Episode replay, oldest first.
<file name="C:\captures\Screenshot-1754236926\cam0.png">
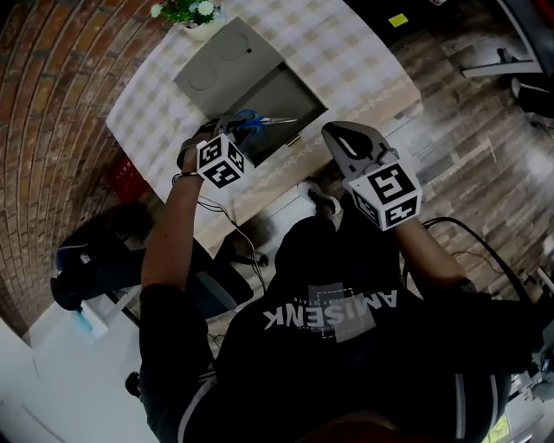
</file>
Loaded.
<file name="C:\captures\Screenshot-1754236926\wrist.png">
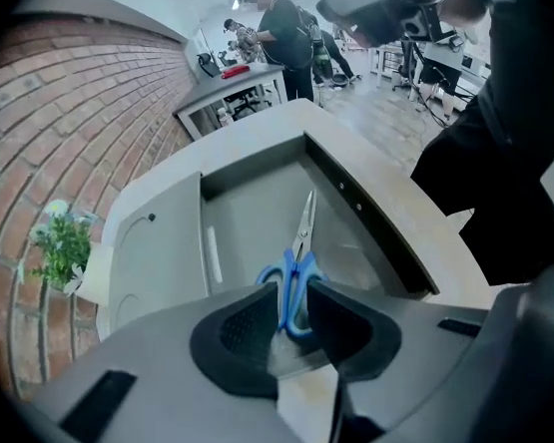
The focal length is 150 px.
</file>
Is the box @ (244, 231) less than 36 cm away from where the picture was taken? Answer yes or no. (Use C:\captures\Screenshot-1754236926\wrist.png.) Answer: Yes.
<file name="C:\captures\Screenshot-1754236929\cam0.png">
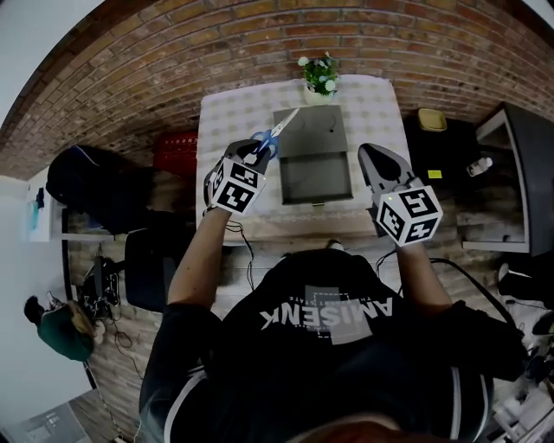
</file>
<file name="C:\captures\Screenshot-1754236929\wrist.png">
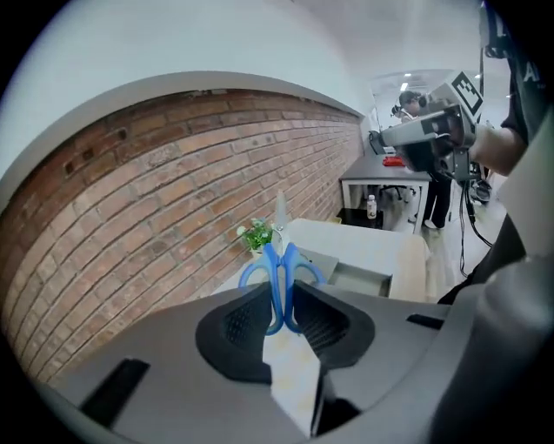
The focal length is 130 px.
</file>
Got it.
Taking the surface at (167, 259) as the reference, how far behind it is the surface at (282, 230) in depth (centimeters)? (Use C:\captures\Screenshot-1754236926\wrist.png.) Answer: 4.7
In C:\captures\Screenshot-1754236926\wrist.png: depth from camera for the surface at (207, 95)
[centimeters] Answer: 76.3
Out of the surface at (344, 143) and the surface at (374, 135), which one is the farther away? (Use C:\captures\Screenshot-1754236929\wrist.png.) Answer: surface at (374, 135)
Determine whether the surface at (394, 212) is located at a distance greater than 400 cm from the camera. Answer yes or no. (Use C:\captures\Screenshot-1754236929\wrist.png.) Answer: No.
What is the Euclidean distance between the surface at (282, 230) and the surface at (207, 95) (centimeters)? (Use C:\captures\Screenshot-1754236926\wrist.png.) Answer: 111.7
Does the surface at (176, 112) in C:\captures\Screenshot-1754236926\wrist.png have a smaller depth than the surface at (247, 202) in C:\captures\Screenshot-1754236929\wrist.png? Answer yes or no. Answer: No.
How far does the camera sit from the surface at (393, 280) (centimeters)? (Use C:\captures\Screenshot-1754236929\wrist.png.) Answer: 29.4
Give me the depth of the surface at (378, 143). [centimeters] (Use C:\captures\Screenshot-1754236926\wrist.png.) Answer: 142.7
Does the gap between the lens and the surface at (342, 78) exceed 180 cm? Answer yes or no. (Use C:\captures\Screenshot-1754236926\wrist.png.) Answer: Yes.
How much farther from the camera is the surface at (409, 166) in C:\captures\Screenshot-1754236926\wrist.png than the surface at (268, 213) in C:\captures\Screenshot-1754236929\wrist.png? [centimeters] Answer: 57.8
